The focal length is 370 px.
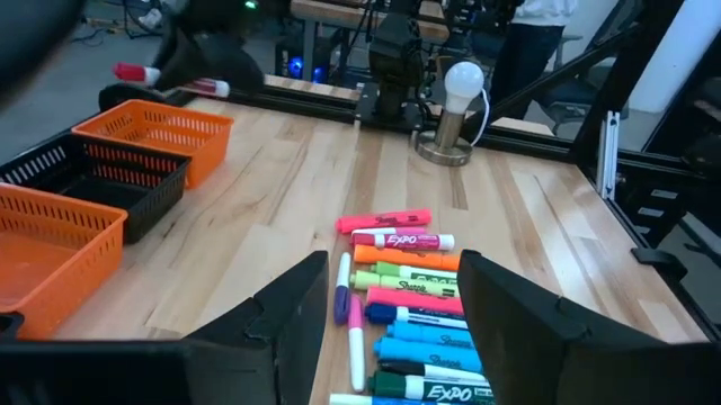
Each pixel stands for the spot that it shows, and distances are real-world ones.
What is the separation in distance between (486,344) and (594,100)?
688 millimetres

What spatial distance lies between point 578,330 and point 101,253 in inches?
13.87

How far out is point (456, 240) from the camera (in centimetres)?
44.7

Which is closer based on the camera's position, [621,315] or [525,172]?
[621,315]

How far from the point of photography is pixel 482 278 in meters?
0.09

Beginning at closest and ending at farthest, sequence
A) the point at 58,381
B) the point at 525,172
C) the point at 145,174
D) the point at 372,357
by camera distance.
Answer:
the point at 58,381
the point at 372,357
the point at 145,174
the point at 525,172

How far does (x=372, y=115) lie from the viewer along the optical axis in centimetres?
67.1

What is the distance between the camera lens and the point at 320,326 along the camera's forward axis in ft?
0.30

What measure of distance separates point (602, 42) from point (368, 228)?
483mm

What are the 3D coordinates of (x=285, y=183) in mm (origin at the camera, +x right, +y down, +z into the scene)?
(-104, -29, 492)

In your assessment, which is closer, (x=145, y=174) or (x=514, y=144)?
(x=145, y=174)

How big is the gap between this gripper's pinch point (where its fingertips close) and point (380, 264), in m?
0.27

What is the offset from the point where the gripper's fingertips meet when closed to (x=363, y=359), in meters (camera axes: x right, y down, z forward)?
(-0.010, 0.106, 0.186)

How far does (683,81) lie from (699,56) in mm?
179

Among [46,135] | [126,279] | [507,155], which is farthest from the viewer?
[46,135]

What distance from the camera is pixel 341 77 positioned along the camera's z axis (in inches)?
107.09

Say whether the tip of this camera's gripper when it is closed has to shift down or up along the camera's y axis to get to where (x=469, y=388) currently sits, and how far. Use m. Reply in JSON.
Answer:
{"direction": "down", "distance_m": 0.119}

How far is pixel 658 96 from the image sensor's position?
2.95 m

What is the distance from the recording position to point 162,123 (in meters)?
0.52

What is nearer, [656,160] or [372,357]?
[372,357]

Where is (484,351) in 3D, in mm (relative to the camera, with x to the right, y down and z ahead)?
(30, 36, 89)

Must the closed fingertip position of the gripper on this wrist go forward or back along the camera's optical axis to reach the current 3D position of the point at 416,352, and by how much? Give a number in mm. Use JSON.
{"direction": "forward", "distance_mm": 188}

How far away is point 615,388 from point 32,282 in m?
0.41

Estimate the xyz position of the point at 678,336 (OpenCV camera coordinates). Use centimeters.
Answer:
(32.3, 13.5, 37.0)

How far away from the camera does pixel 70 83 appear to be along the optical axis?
2.67 meters

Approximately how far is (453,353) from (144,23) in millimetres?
4593

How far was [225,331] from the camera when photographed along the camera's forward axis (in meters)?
0.06
